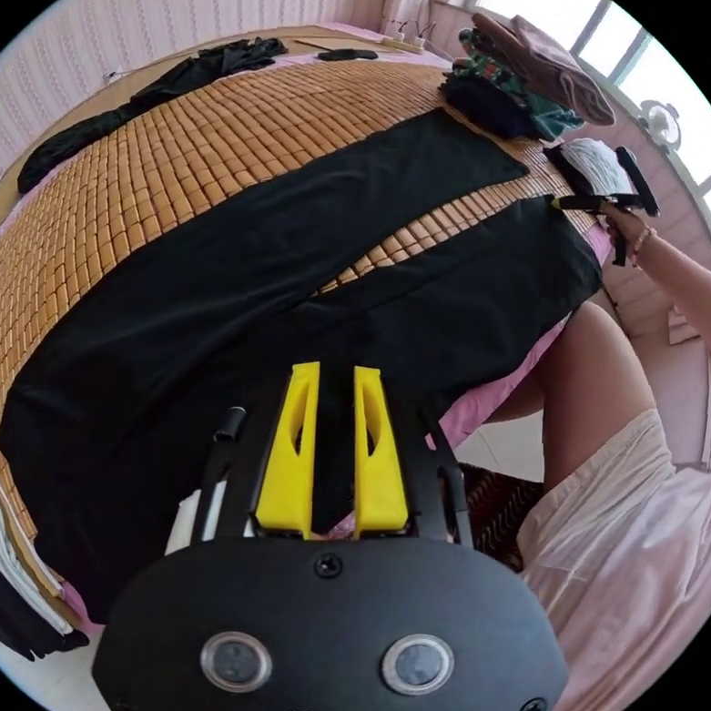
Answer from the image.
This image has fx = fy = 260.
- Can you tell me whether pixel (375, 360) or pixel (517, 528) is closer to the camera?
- pixel (375, 360)
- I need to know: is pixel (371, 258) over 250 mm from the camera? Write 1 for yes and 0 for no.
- 1
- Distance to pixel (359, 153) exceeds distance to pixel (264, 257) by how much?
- about 88 mm
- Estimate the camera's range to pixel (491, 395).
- about 356 mm
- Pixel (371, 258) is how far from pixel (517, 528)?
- about 535 mm
